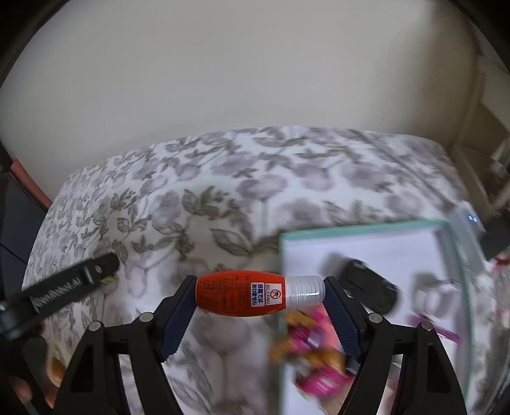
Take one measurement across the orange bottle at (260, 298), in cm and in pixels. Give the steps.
Actual size ≈ 2.5 cm
Edge pixels: (260, 271), (260, 315)
Apparent size = 315 - 271 = 44 px
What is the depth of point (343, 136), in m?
0.310
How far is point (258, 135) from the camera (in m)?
0.342
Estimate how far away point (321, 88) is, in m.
0.284
